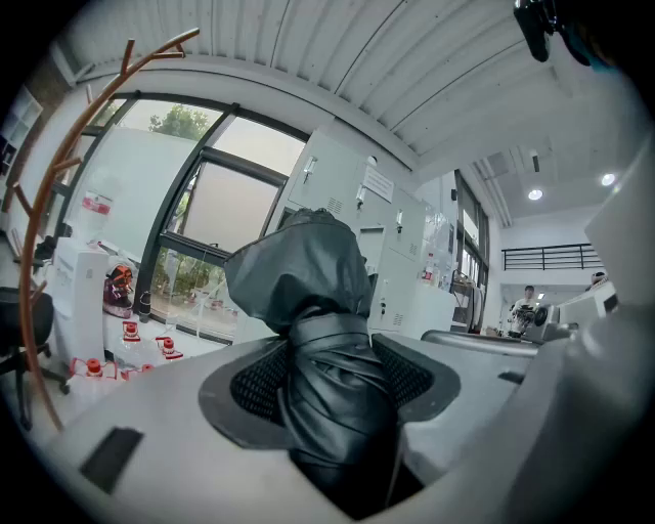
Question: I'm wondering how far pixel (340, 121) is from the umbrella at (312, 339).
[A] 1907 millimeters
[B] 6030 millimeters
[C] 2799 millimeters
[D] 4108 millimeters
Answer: [A]

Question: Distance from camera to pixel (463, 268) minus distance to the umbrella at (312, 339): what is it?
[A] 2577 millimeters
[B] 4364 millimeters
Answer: [A]

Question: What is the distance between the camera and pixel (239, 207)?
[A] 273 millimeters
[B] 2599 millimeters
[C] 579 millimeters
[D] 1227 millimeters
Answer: [D]

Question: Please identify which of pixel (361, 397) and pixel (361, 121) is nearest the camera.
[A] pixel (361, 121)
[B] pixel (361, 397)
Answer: [B]

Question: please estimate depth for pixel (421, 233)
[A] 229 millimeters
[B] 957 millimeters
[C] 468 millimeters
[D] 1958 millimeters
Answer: [B]

